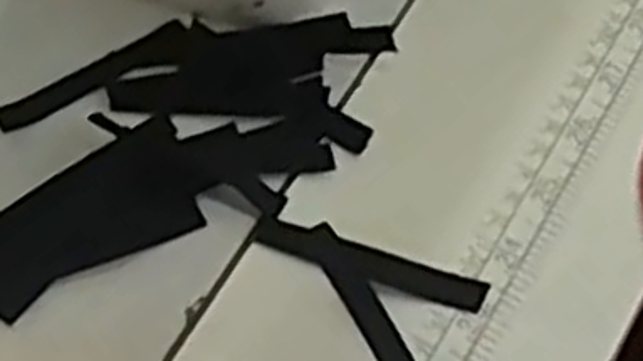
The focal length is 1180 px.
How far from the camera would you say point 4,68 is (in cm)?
40.2

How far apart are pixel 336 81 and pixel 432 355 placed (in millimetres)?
100

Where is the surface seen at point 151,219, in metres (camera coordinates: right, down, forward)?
(-0.055, 0.013, 0.379)

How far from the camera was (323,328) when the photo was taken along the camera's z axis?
0.365 m

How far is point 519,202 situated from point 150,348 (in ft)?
0.422

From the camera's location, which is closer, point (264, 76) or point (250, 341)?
point (250, 341)

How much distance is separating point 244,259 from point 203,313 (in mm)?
22

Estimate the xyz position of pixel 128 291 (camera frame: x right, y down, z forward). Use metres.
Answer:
(-0.061, 0.035, 0.370)

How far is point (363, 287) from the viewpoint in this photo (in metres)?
0.369

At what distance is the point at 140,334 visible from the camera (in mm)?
364

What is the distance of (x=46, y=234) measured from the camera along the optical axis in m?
0.376

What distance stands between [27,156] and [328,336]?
4.61 inches

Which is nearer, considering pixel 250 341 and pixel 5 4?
pixel 250 341

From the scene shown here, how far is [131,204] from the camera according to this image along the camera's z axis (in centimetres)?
38.2

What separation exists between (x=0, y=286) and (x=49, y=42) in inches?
3.66

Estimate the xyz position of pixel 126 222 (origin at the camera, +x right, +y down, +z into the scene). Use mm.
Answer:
(-63, 14, 379)

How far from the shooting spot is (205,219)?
14.95 inches

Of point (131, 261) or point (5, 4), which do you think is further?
point (5, 4)

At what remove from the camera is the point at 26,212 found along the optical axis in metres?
0.379

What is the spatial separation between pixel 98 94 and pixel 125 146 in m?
0.022

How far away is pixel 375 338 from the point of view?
36.3 centimetres
